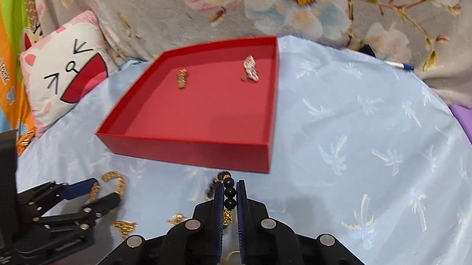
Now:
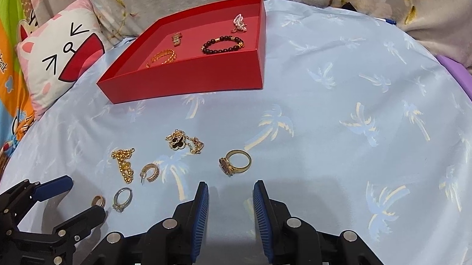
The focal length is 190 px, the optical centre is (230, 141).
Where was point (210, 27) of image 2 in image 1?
[218, 67]
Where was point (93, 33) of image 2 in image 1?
[97, 52]
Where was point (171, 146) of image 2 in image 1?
hidden
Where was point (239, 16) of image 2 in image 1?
[251, 58]
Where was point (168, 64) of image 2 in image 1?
[171, 140]
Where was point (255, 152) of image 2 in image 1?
hidden
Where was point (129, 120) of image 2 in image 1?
[129, 183]
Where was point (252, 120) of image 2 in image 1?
hidden
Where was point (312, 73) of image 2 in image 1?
[323, 152]
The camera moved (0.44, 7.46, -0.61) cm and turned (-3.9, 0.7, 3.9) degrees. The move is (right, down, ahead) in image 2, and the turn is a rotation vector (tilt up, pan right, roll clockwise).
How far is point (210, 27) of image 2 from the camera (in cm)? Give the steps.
Same point in image 1: (218, 67)
Lens distortion: too large to triangulate
Depth ≈ 33.8 cm
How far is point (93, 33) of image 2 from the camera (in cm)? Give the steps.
Same point in image 1: (97, 52)
Lens distortion: too large to triangulate
Depth ≈ 42.7 cm
